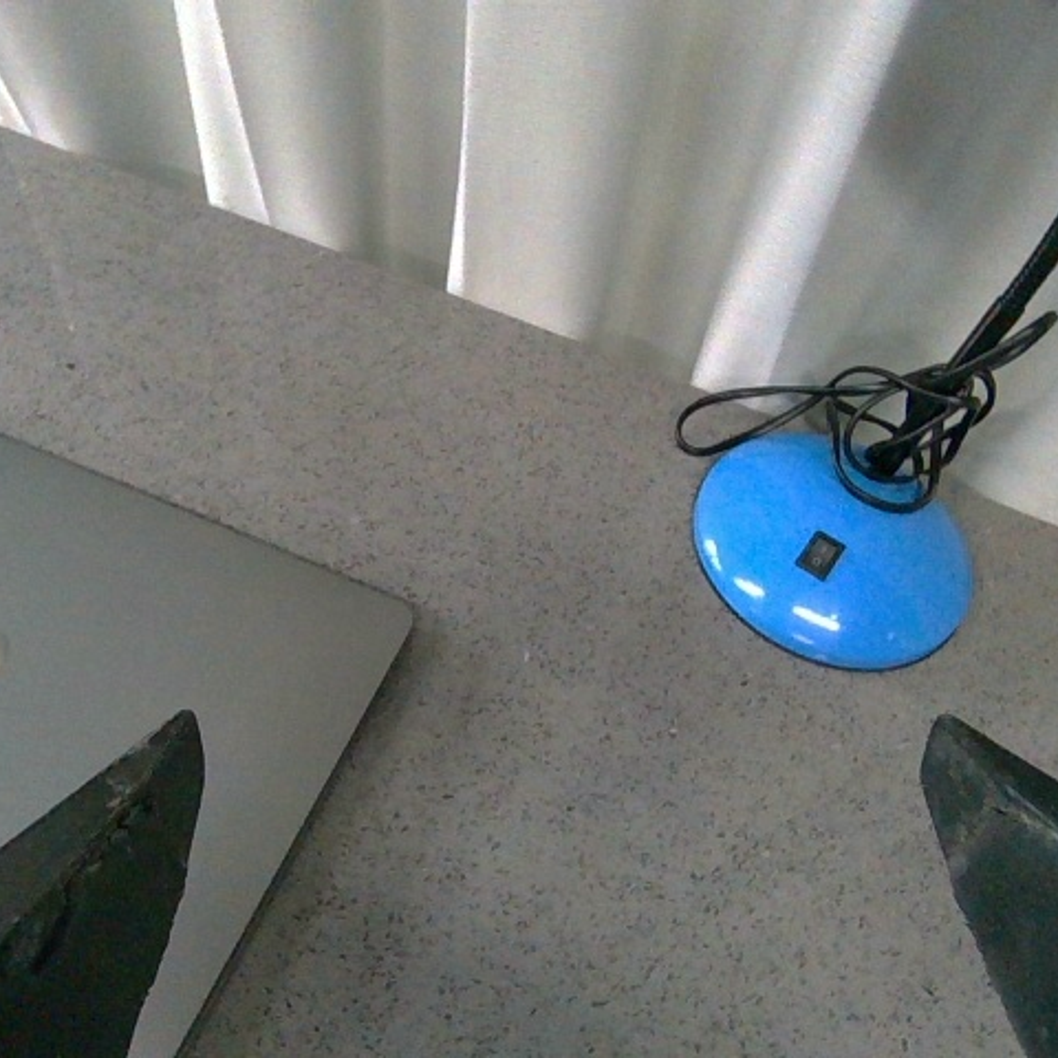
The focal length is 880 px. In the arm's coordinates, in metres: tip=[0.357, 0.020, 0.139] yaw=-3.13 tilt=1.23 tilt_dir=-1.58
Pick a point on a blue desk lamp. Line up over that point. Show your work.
Blue desk lamp: at (829, 545)
Where the gripper would land: below the image
Error right in the image ≈ 0.164 m
Error up in the image ≈ 0.210 m
Image right, in the arm's axes = (cos(yaw), sin(yaw)) = (cos(-3.13), sin(-3.13)) = (-1.000, -0.012)
Image up, in the arm's axes = (-sin(yaw), cos(yaw)) = (0.012, -1.000)
Move = error right × image right + error up × image up = 0.164 × (-1.000, -0.012) + 0.210 × (0.012, -1.000) = (-0.161, -0.212) m
Target = tip + move = (0.357, 0.020) + (-0.161, -0.212) = (0.196, -0.192) m
Distance to move = √((-0.161)² + (-0.212)²) = 0.266 m
Lined up before the move (within 0.02 m)? 0.266 ≥ 0.02, so no
